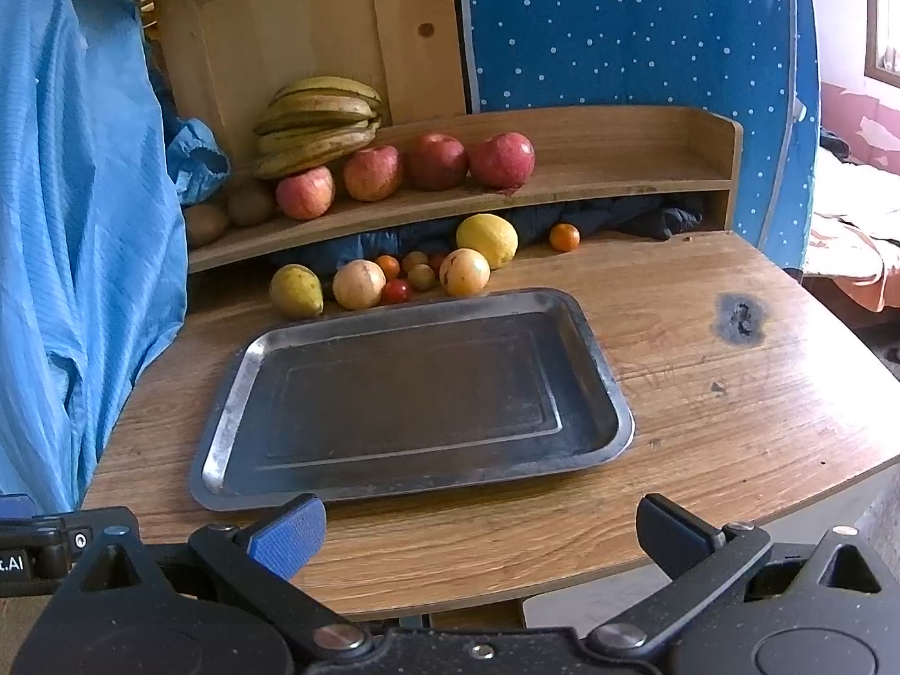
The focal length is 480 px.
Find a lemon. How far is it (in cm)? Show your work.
Pixel: (487, 233)
Edge pixels: (463, 221), (514, 255)
Apparent span = √((514 - 463)² + (255 - 221)²) = 61 px
Physical span ≈ 6.2 cm
Depth = focal length · physical span / apparent span = 480 · 6.2 / 61 = 48.8 cm
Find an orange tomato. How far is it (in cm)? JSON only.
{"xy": [562, 236], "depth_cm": 49.6}
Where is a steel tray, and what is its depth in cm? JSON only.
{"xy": [498, 387], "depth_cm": 35.6}
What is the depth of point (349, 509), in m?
0.282
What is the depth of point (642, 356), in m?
0.366
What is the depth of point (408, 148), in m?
0.477
